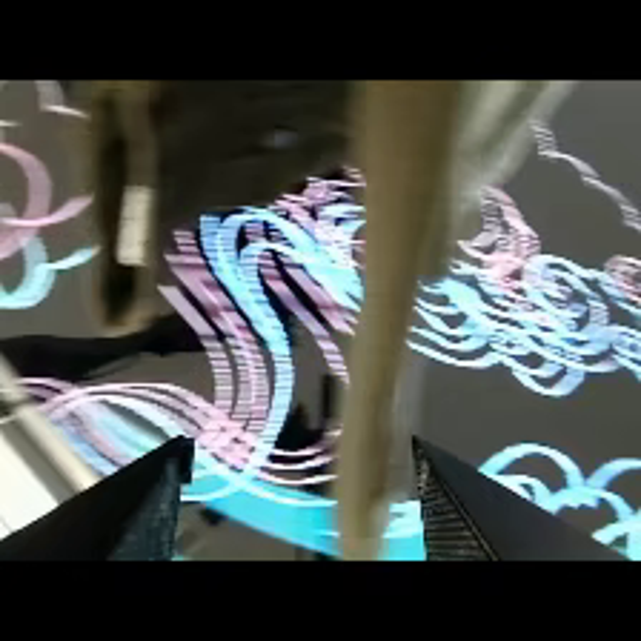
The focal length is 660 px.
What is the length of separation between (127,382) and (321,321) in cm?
13.6

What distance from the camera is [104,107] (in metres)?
0.446

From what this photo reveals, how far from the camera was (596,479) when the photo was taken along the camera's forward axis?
41.2 centimetres

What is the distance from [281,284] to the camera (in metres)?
0.434

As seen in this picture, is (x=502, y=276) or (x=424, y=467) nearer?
(x=424, y=467)

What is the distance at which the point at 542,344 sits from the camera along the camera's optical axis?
0.417 m

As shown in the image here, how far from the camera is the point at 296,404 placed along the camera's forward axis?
43.0cm

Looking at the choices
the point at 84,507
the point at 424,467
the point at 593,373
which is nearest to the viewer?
the point at 84,507

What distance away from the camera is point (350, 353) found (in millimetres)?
428

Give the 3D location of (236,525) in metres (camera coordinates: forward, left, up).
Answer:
(0.430, 0.028, -0.111)

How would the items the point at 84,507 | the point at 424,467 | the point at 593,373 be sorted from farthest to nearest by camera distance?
the point at 593,373 → the point at 424,467 → the point at 84,507

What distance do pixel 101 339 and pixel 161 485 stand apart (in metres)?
0.319

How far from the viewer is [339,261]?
0.431 m

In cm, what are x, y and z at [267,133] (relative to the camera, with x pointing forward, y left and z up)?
(43.8, 0.7, 14.9)

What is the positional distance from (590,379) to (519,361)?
0.147ft

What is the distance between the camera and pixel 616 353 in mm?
414

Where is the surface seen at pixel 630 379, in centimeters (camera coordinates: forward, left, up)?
(41.2, -22.1, -1.4)

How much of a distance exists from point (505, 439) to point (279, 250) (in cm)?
19.0

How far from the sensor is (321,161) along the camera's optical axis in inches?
17.09

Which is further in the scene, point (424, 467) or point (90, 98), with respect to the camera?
point (90, 98)

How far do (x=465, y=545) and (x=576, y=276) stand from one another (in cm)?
33.8

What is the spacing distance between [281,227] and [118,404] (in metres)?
0.161

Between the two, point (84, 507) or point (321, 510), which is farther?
point (321, 510)
